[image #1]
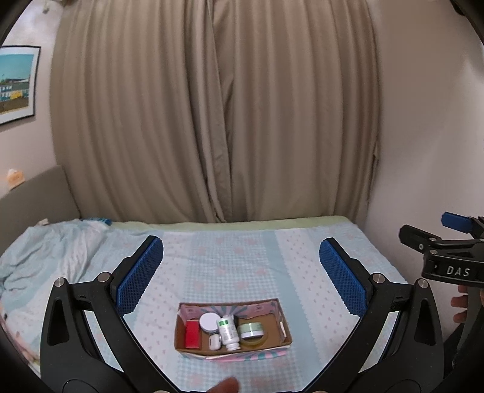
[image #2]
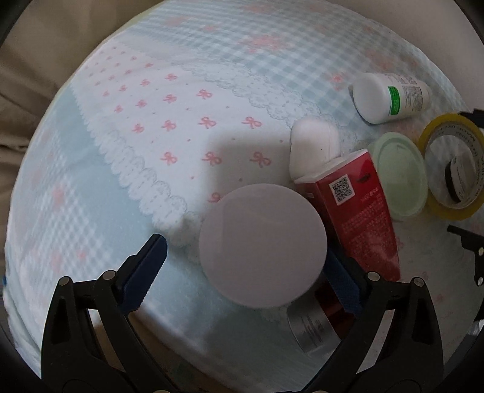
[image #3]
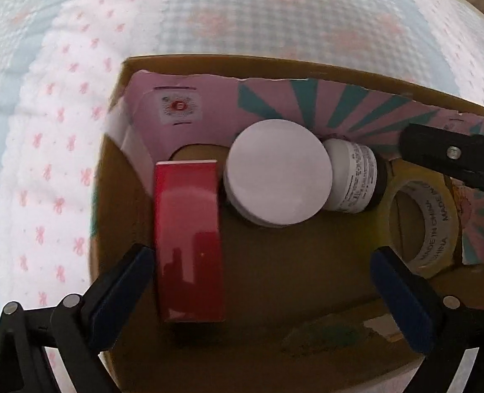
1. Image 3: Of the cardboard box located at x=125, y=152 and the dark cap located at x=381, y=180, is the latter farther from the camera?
Yes.
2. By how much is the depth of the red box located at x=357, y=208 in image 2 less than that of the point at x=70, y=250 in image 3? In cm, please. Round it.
10
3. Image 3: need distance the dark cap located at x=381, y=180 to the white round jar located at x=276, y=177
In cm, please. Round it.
9
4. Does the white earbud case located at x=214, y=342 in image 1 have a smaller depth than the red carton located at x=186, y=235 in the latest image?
No.
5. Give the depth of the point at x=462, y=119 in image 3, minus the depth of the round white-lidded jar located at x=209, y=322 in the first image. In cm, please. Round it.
-32
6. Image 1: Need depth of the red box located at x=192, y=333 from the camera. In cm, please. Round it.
44
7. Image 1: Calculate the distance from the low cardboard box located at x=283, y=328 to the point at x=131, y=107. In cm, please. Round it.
105
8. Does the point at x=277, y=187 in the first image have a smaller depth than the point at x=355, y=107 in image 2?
No.
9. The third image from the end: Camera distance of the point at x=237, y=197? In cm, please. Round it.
103
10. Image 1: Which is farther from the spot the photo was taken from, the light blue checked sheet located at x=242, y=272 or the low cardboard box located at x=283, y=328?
light blue checked sheet
